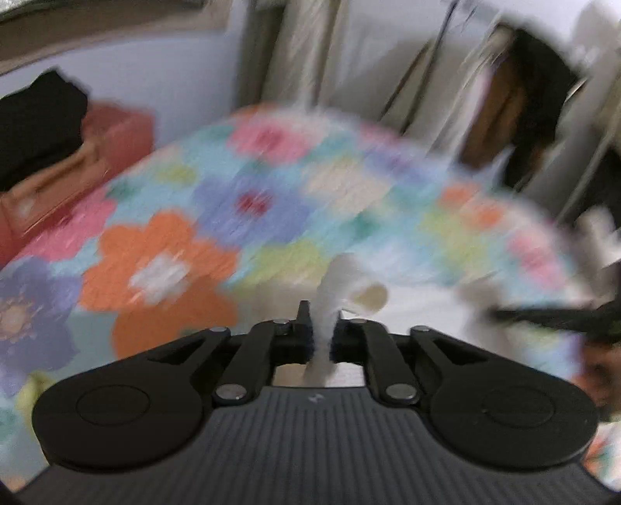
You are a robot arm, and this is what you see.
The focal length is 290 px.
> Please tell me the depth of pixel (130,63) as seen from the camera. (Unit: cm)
From the viewpoint of this photo, pixel (130,63) is 49.5cm away.
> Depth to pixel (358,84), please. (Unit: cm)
The distance between the lens and pixel (358,84) is 118.2cm.
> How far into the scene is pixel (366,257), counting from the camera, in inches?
The range from the camera to pixel (366,257) is 13.5in.
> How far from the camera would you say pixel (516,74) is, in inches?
From the viewpoint of this photo, pixel (516,74) is 26.6in away.
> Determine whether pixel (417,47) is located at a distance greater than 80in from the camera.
Nope
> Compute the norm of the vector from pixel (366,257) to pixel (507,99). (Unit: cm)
Straight-line distance, pixel (366,257) to pixel (507,99): 89.4cm.
